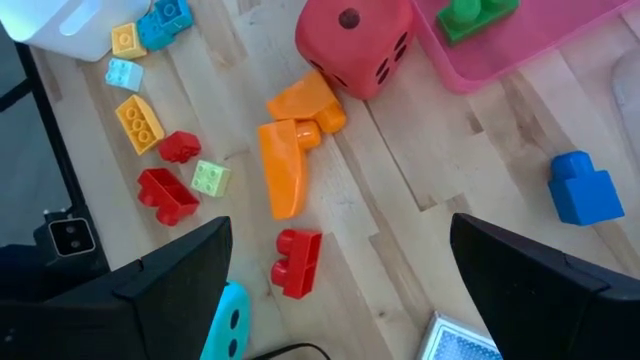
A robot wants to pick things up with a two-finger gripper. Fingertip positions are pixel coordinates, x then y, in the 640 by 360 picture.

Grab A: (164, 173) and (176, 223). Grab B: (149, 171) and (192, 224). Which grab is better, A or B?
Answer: B

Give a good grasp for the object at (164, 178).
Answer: [[150, 217], [191, 180]]

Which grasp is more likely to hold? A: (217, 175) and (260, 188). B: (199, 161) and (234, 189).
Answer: B

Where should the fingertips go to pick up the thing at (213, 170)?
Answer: [[192, 172], [236, 190]]

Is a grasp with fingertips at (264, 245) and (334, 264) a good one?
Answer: Yes

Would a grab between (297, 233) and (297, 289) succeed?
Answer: No

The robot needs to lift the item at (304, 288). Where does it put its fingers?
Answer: [[270, 252], [326, 265]]

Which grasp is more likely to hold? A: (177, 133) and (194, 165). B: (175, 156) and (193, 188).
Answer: A

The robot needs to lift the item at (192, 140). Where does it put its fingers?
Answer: [[181, 121], [191, 176]]

